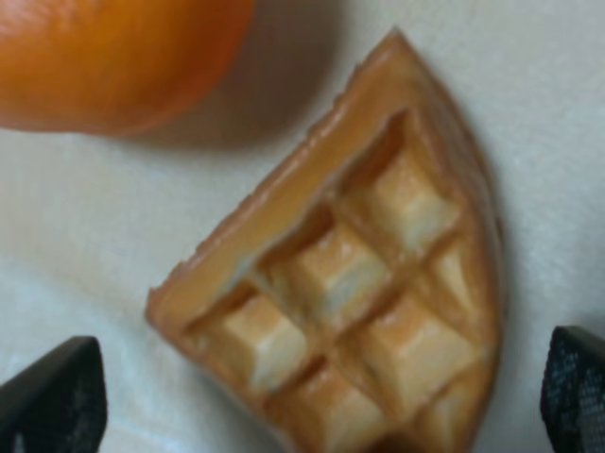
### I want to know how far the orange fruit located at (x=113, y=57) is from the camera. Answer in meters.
0.098 meters

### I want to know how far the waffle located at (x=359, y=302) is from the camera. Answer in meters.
0.110 meters

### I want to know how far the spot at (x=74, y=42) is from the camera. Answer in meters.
0.096 meters

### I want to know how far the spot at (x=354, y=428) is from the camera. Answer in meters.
0.115 meters

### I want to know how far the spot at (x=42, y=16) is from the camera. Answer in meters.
0.094 meters

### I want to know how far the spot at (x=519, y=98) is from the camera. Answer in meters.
0.133 meters

